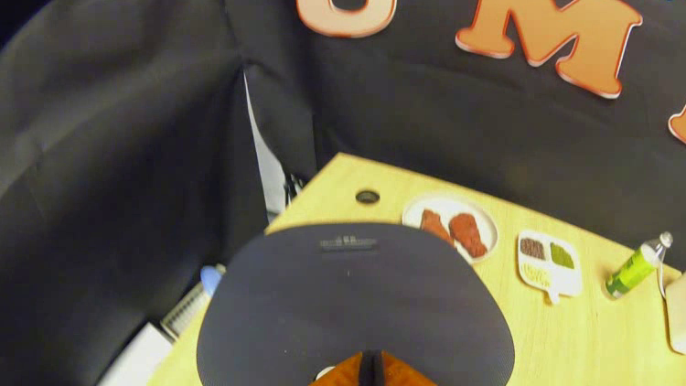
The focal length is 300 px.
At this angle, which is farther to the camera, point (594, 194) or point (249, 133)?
point (249, 133)

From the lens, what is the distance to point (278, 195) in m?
1.34

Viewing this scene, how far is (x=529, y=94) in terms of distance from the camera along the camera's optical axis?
1.568ft

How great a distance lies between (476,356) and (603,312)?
506 millimetres

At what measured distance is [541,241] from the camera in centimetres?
52.8

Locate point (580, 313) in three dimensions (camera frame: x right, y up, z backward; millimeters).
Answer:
(453, -241, -374)

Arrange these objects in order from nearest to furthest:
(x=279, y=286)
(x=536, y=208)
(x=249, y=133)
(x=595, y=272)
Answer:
(x=279, y=286) < (x=595, y=272) < (x=536, y=208) < (x=249, y=133)

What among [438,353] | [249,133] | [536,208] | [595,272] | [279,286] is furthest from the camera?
[249,133]

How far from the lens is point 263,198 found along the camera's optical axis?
1.36m

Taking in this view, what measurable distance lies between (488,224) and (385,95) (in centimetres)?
42.4

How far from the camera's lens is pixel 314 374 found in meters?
0.14

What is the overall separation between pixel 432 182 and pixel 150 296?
3.316 ft

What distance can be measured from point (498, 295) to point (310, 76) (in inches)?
30.71

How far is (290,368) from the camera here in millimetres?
146

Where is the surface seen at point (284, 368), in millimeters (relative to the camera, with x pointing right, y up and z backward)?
(-39, -119, -146)

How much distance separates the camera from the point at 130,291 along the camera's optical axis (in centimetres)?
69.3

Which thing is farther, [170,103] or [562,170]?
[170,103]

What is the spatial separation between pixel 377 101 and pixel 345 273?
60.8 cm

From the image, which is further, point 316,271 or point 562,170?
point 562,170

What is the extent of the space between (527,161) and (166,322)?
1.35 metres

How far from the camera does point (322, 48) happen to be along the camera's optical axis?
0.69 m

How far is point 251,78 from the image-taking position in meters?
0.88

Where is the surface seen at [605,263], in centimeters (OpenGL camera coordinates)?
(62.7, -16.2, -46.7)
